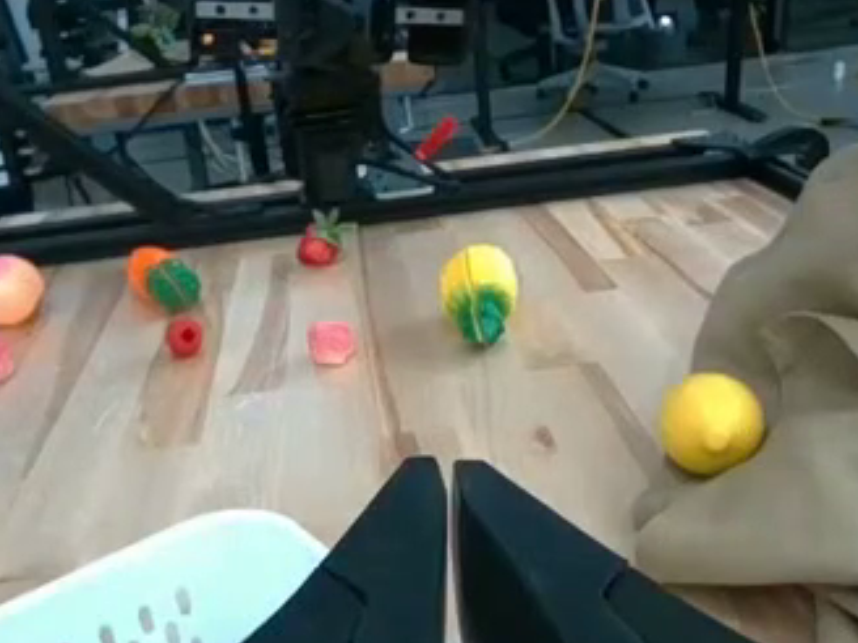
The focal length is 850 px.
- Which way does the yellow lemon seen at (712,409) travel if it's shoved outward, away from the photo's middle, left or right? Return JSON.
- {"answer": "right"}
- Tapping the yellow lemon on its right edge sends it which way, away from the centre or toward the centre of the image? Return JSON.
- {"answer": "toward the centre"}
